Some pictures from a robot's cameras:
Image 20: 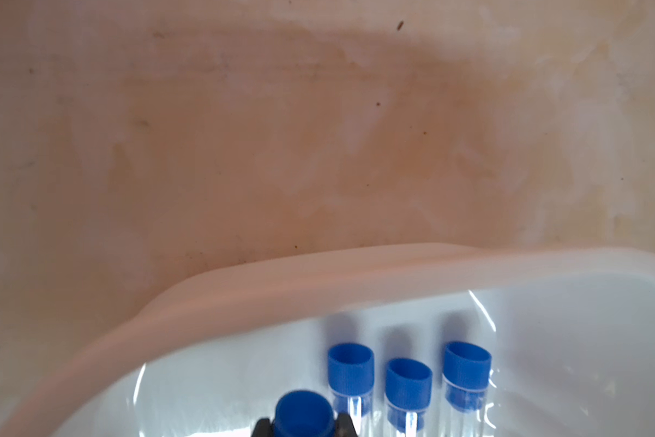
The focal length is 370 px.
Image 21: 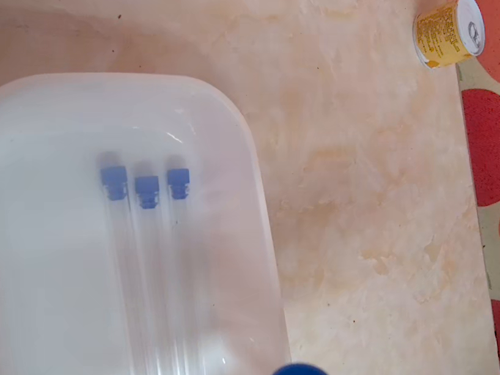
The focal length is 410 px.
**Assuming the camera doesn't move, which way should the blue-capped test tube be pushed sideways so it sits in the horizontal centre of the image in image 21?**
Right.

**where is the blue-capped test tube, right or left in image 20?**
Right.

